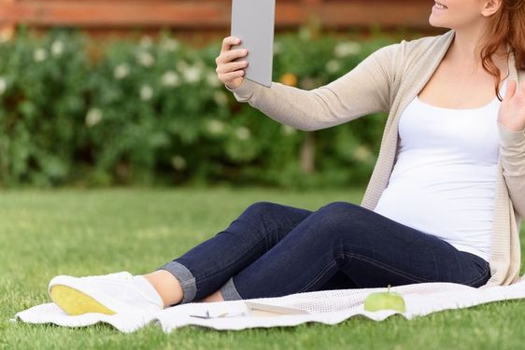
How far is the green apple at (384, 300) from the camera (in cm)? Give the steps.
Endpoints: (363, 304), (406, 306)
True size: about 10.2 cm
Size in pixels = sqrt((406 - 363)^2 + (306 - 304)^2) = 43 px
Focal length: about 2220 px
Distance from the camera = focal length * true size / size in pixels = 2220 * 10.2 / 43 = 526.6 cm
